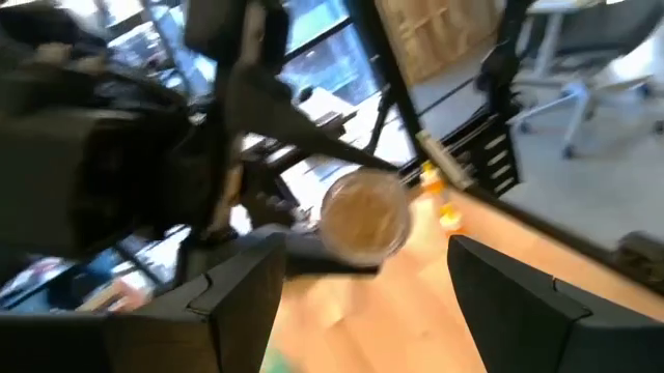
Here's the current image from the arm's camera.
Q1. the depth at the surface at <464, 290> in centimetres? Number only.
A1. 9.5

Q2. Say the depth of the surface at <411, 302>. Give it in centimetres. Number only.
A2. 53.9

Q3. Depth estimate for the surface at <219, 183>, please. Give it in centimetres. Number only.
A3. 16.3

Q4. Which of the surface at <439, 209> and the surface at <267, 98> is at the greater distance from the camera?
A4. surface at <439, 209>

